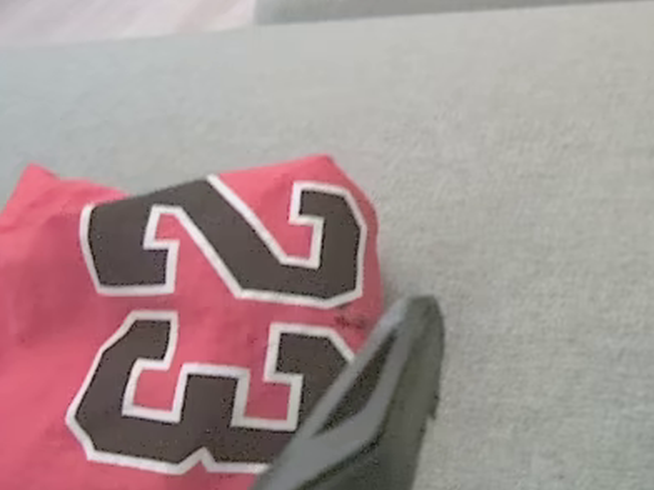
[request] Quick one: depth of the point at (162, 69), in centimeters?
[reply] around 53.6 cm
[request] depth from camera for the point at (60, 395)
I need it in centimeters.
[reply] around 26.7 cm
[request] Find how much deeper the point at (367, 105) is than the point at (534, 465) in this image. I need it in centimeters.
[reply] around 18.3 cm
[request] How far off is the point at (37, 459) from whoever took this picture, in centimeters?
[reply] around 25.9 cm
[request] What's the z-distance of the point at (624, 354) from the camera, in centimeters?
[reply] around 24.1 cm
